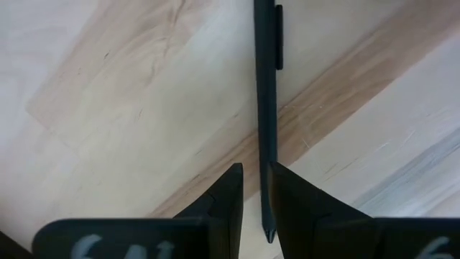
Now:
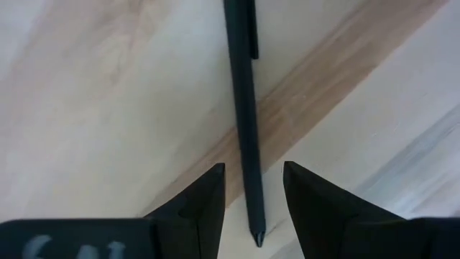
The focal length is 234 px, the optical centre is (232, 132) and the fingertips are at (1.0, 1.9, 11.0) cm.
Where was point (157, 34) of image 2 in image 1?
[191, 42]
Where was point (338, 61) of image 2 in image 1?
[356, 75]
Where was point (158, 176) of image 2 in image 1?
[181, 172]
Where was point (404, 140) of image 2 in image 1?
[412, 152]
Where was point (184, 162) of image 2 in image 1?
[206, 160]
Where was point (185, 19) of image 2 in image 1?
[217, 29]
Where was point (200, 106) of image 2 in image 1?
[225, 110]
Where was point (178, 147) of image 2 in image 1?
[202, 146]
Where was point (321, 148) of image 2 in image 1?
[333, 155]
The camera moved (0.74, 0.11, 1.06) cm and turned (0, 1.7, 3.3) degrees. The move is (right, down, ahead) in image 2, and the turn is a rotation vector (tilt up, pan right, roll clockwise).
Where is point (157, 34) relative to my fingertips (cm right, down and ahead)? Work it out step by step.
Match in image 1: (191, 42)
Lens distortion: small
Corrected for the turn = (191, 42) rotated by (0, -1.7, -3.3) degrees = (179, 44)
Parallax in x = 179 − 157 = 22 px
Pixels from centre = 179 − 232 = -53 px
Depth = (focal length × move right − pixels from centre × move ahead) ÷ parallax = (234 × 0.74 − (-53) × 1.06) ÷ 22 = (173.16 − (-56.18)) ÷ 22 = 229.34 ÷ 22 = 10.4 cm
Right of the camera = (x − centre x) × depth ÷ focal length = (157 − 232) × 10.4 ÷ 234 = -3.3 cm
Down from the camera = (y − centre y) × depth ÷ focal length = (34 − 132) × 10.4 ÷ 234 = -4.4 cm
Offset = (right, down, depth) − fingertips = (-3.3, -4.4, 10.4) − (1.0, 1.9, 11.0) = (-4.3, -6.3, -0.6) cm
Is that point where the fingertips would close? no
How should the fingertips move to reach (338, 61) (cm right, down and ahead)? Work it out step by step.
Match in image 1: (356, 75)
Lens distortion: small
Corrected for the turn = (356, 75) rotated by (0, -1.7, -3.3) degrees = (344, 69)
Parallax in y = 69 − 61 = 8 px, too small to triangulate
Estimated depth ≈ 11.0 cm
Right of the camera = (x − centre x) × depth ÷ focal length = (338 − 232) × 11.0 ÷ 234 = 5.0 cm
Down from the camera = (y − centre y) × depth ÷ focal length = (61 − 132) × 11.0 ÷ 234 = -3.3 cm
Offset = (right, down, depth) − fingertips = (5.0, -3.3, 11.0) − (1.0, 1.9, 11.0) = (4.0, -5.2, 0.0) cm
Is that point where the fingertips would close? no
